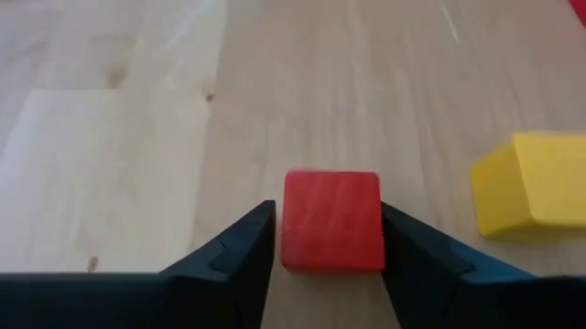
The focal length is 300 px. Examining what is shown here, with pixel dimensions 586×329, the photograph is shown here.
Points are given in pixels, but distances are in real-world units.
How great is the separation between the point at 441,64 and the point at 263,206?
4.44 inches

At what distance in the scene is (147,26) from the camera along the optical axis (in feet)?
0.522

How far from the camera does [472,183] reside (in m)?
0.117

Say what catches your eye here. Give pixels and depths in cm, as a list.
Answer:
- red cube [331, 219]: 8.8 cm
- yellow cube [536, 181]: 8.8 cm

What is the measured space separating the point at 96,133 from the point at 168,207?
0.053 meters

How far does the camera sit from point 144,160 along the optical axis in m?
0.127

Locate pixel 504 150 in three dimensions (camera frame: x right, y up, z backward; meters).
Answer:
(0.070, 0.006, -0.098)

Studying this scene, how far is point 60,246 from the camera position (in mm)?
114

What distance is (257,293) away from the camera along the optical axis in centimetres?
8.0

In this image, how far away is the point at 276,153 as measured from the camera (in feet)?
0.417

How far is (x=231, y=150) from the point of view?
0.128 meters

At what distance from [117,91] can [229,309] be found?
5.08 inches

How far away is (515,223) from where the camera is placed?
0.092 meters

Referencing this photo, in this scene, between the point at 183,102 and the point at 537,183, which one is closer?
the point at 537,183

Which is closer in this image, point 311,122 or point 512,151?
point 512,151

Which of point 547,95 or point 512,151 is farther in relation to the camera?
point 547,95

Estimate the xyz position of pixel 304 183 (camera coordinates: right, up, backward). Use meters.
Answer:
(0.003, -0.005, -0.094)

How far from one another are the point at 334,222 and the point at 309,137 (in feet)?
0.169
